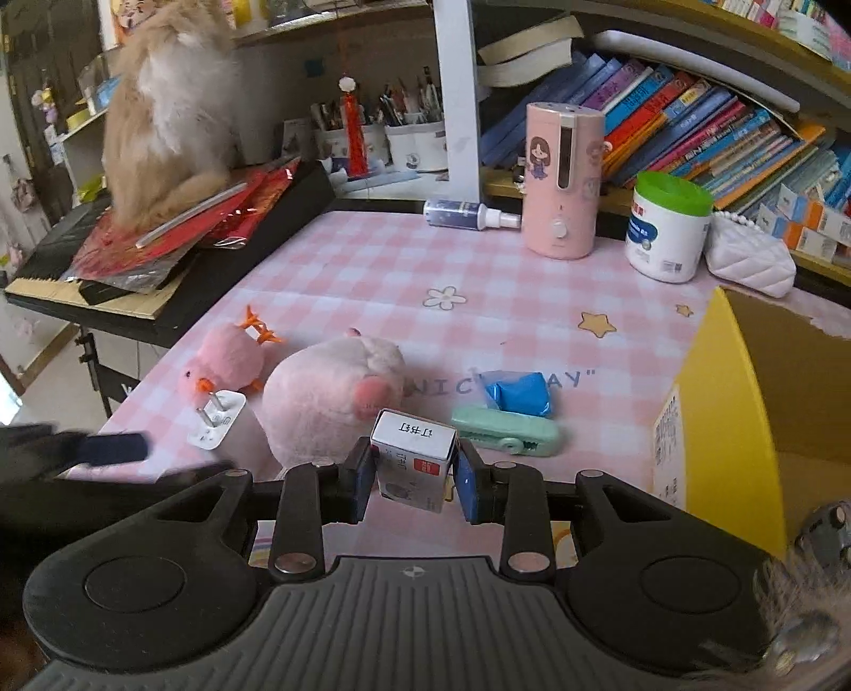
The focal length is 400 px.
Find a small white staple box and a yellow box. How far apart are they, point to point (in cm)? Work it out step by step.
Small white staple box: at (415, 449), depth ~ 12.4 cm
Yellow box: at (745, 449), depth ~ 10.8 cm
Gap across the image ~ 12.6 cm
Depth gap = 12.4 - 10.8 = 1.6 cm
Straight-line distance = sqrt(gap across the image**2 + depth gap**2) = sqrt(12.6**2 + 1.6**2) = 12.7 cm
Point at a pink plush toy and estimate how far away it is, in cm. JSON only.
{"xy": [326, 394], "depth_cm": 19.6}
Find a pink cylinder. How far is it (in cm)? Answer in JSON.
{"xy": [562, 135], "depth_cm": 31.9}
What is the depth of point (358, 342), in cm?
24.0
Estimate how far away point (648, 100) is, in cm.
37.9
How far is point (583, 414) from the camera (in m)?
0.26
